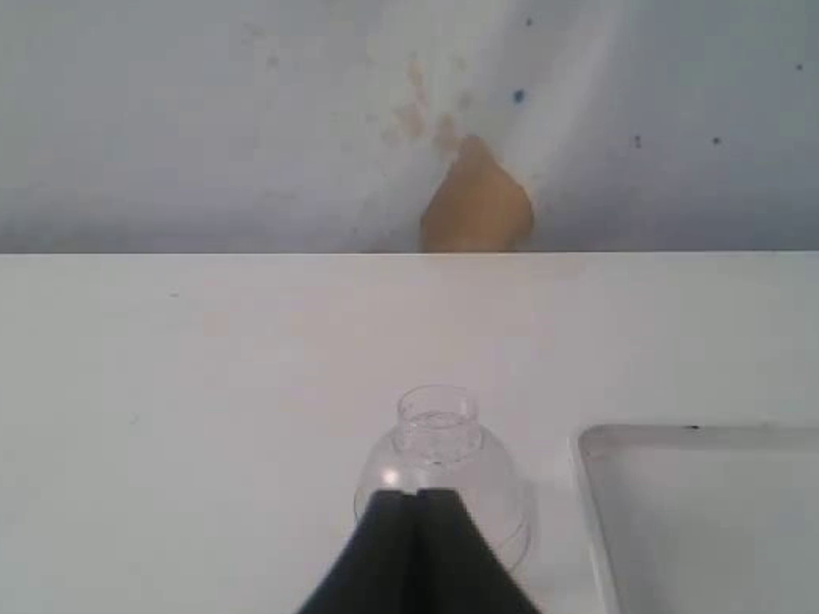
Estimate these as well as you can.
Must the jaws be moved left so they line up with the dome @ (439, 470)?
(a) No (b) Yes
(a)
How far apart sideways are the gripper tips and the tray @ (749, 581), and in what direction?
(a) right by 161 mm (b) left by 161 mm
(a)
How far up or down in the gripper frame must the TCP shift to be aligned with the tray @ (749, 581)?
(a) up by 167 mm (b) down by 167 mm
(b)
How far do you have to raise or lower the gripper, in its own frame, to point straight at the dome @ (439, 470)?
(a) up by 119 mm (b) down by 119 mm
(b)
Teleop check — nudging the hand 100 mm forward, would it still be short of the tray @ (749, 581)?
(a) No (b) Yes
(b)
